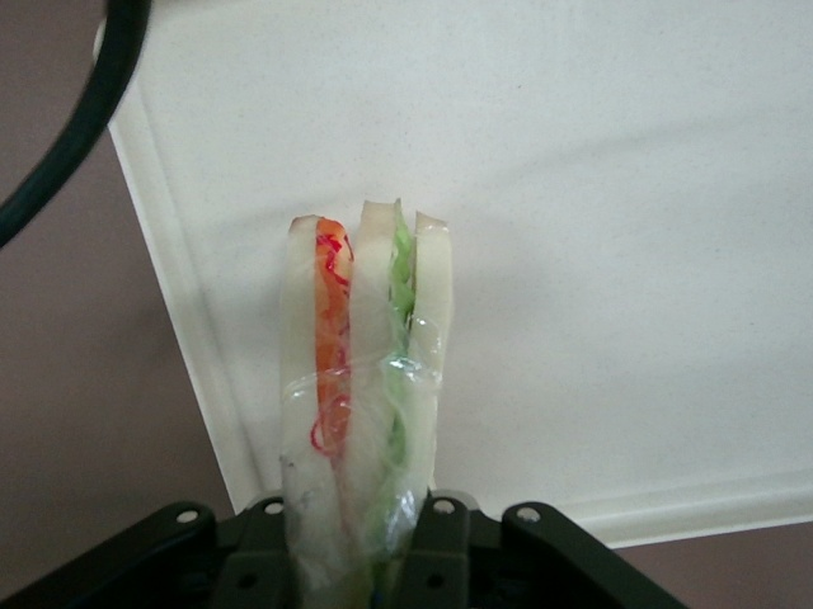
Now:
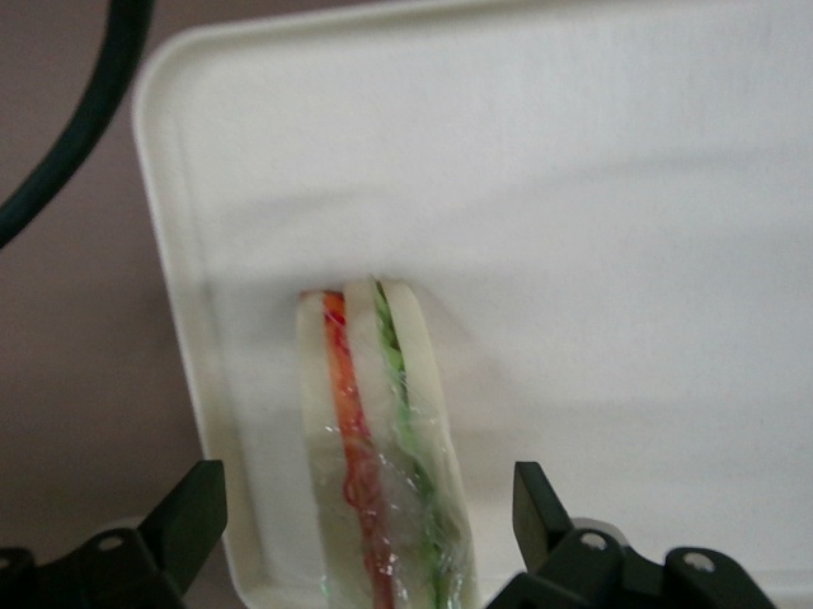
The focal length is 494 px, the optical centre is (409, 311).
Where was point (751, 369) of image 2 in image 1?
[734, 271]
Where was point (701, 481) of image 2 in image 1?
[697, 390]
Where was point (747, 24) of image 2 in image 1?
out of view
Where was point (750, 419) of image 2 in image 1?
[738, 321]
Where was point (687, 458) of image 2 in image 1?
[681, 368]
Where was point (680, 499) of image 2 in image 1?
[678, 410]
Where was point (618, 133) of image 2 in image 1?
[577, 43]
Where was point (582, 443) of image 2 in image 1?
[576, 364]
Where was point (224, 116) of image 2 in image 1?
[184, 67]
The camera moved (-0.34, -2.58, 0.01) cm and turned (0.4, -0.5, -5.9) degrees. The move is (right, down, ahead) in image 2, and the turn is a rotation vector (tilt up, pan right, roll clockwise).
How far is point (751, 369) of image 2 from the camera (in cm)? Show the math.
Same point in image 1: (734, 271)
Lens distortion: small
With the camera's turn undone = (734, 271) rotated by (-0.4, 0.5, 5.9) degrees = (742, 308)
Disparity in y = 308 − 369 = -61 px
Pixels from centre = 308 − 311 = -3 px
Depth = (focal length × move down − pixels from centre × move ahead) / disparity = (494 × (-2.58) − (-3) × 0.01) / (-61) = (-1274.52 − (-0.03)) / (-61) = -1274.49 / (-61) = 20.9 cm
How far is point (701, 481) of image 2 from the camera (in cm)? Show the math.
Same point in image 1: (697, 390)
Lens distortion: small
With the camera's turn undone = (697, 390) rotated by (-0.4, 0.5, 5.9) degrees = (693, 424)
Disparity in y = 424 − 481 = -57 px
Pixels from centre = 424 − 311 = 113 px
Depth = (focal length × move down − pixels from centre × move ahead) / disparity = (494 × (-2.58) − 113 × 0.01) / (-57) = (-1274.52 − 1.13) / (-57) = -1275.65 / (-57) = 22.4 cm
